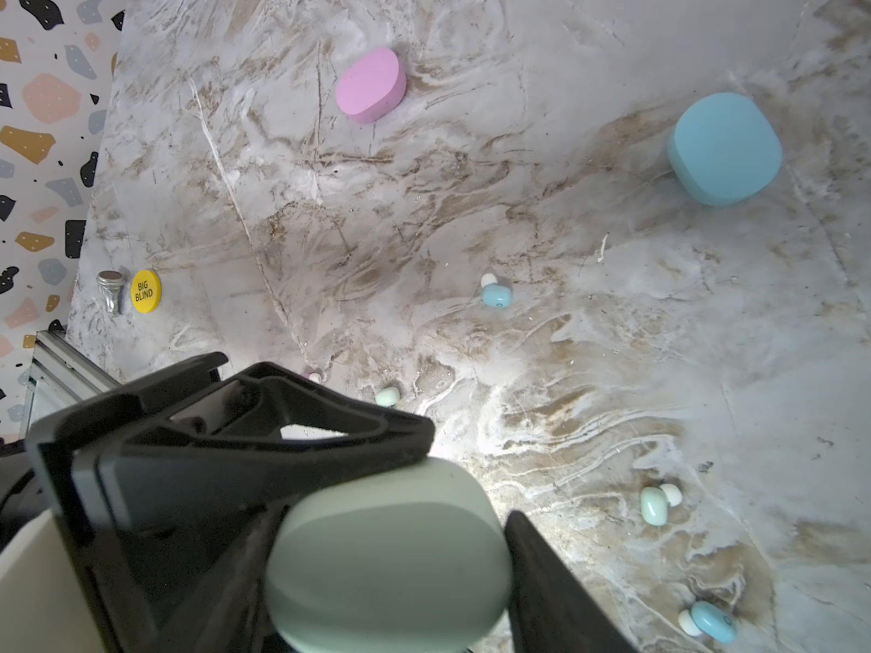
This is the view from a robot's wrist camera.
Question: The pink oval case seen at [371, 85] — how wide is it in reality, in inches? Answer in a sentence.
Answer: I'd put it at 2.3 inches.

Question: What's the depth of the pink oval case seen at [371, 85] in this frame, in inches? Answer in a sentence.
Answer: It's about 11.8 inches away.

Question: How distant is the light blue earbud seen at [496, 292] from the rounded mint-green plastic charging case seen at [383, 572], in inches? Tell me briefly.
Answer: Roughly 8.4 inches.

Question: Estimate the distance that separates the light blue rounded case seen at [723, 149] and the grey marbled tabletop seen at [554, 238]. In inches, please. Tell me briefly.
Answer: About 3.8 inches.

